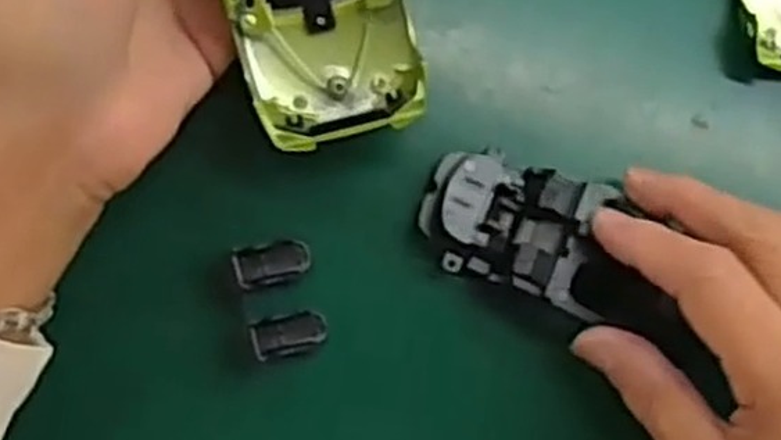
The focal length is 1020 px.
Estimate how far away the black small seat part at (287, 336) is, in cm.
32.3
